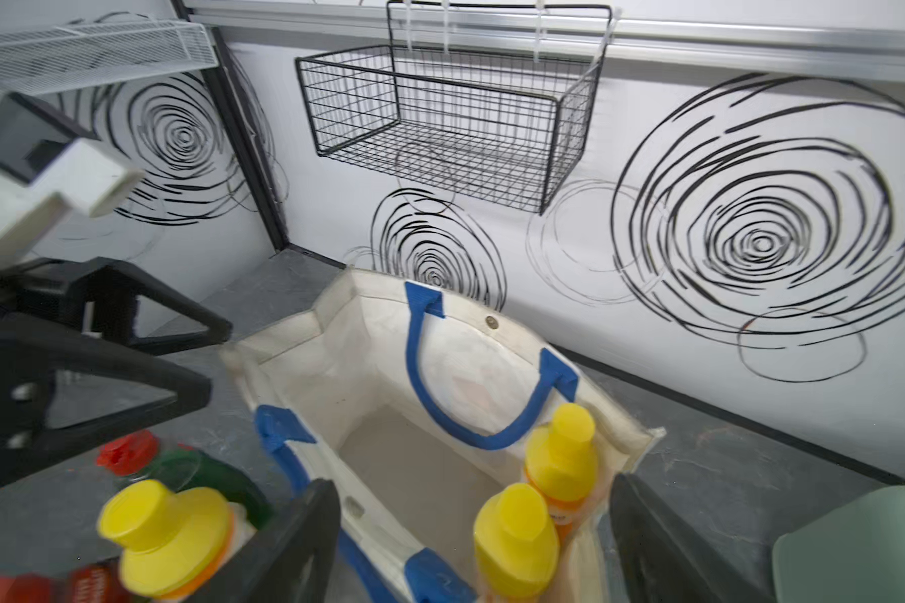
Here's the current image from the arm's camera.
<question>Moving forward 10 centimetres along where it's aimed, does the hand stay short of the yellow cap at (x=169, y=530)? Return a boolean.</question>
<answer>False</answer>
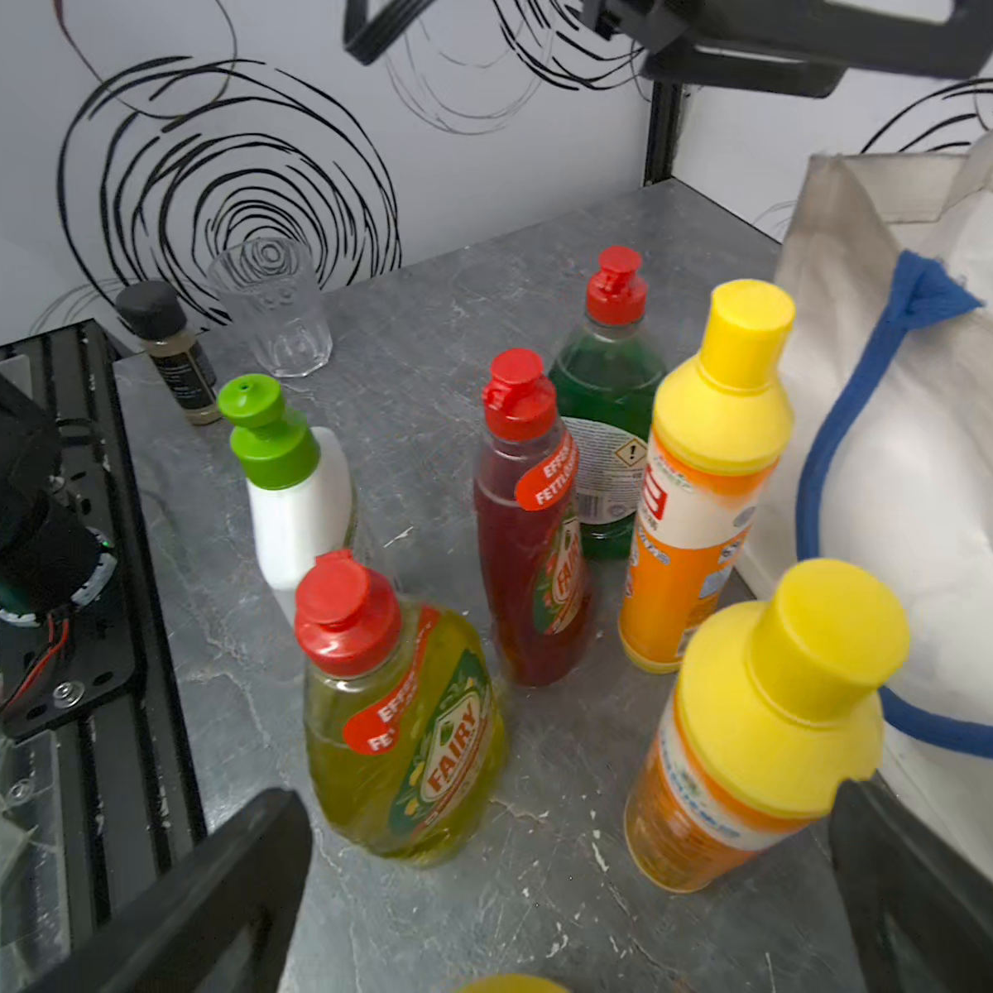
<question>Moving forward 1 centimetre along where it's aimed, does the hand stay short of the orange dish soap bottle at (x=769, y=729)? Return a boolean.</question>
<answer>True</answer>
